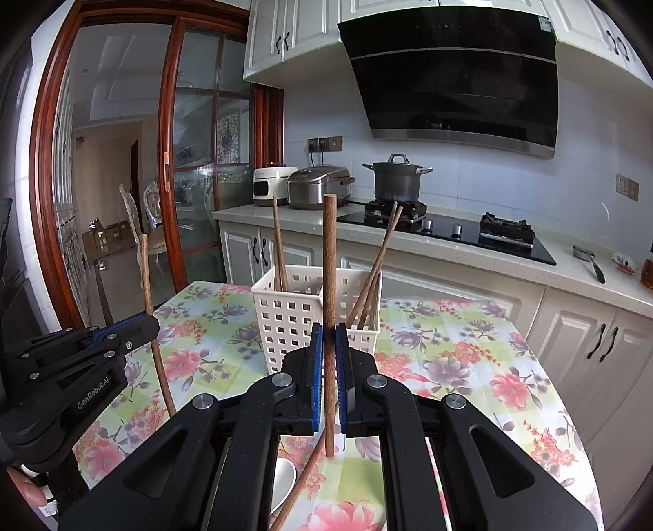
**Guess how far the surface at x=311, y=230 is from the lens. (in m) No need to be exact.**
0.90 metres

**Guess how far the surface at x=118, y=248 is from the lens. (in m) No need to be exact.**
3.45 metres

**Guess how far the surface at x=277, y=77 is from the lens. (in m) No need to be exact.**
1.20 metres

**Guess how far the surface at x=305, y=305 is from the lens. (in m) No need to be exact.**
0.27 metres

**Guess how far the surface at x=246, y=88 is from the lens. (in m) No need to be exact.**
1.34 metres

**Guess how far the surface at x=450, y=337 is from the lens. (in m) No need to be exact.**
0.42 metres

